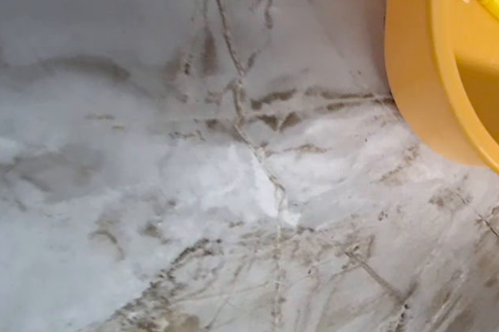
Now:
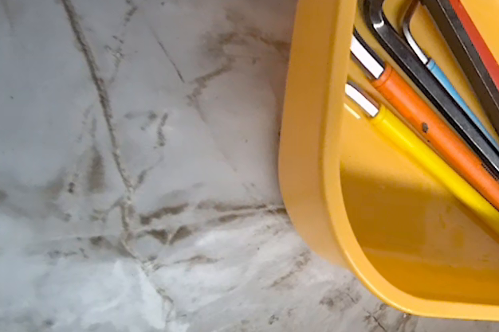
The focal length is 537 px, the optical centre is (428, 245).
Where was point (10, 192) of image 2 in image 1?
[133, 71]
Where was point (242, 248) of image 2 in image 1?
[350, 138]
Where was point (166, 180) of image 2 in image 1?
[274, 64]
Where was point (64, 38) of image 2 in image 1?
out of view
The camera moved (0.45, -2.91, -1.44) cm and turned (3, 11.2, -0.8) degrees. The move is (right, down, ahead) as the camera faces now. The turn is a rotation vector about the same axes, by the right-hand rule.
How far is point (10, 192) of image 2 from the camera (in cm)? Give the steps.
Same point in image 1: (133, 71)
Lens distortion: small, but non-square pixels can throw off triangulation
Estimated depth ≈ 16.4 cm
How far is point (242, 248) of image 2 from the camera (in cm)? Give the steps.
Same point in image 1: (350, 138)
Lens distortion: small, but non-square pixels can throw off triangulation
Estimated depth ≈ 21.0 cm
